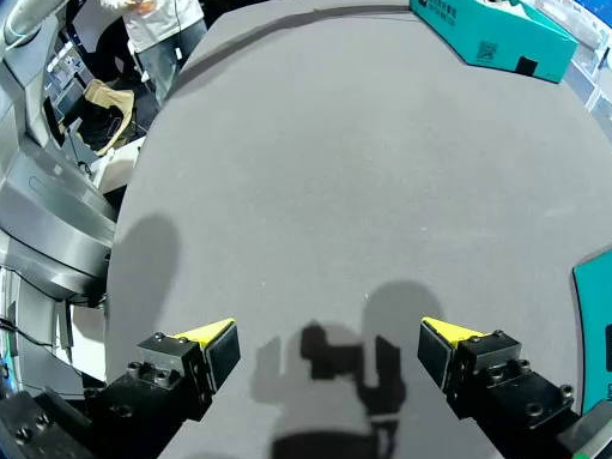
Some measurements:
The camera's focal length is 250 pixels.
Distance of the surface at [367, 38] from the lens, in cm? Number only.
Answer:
40.2
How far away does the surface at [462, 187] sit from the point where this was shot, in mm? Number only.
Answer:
242
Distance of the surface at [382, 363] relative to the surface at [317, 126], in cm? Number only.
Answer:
28.3
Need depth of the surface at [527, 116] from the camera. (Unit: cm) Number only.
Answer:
26.5
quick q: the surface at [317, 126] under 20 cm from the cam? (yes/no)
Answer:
No
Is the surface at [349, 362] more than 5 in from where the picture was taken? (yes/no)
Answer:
Yes
